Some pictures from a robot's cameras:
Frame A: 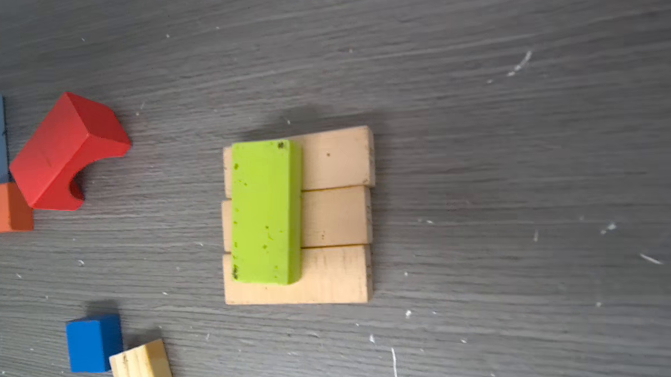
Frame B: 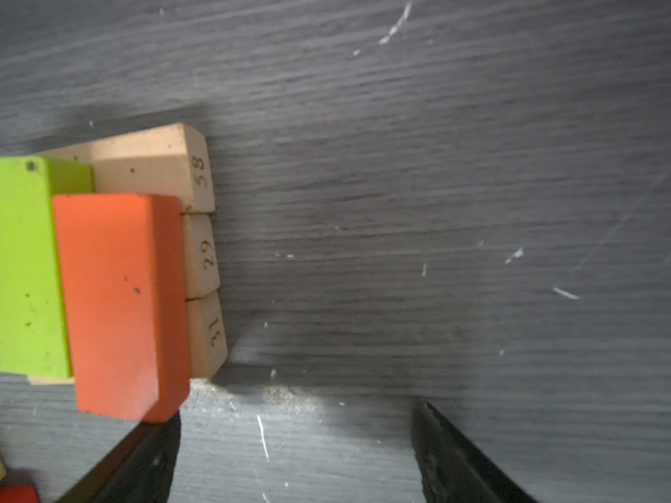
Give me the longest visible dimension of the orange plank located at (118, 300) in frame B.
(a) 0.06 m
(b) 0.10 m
(a)
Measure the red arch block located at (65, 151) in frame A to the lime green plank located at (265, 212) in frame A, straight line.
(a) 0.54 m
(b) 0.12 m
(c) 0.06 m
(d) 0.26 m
(b)
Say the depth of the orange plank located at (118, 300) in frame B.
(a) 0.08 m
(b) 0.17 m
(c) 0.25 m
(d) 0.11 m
(a)
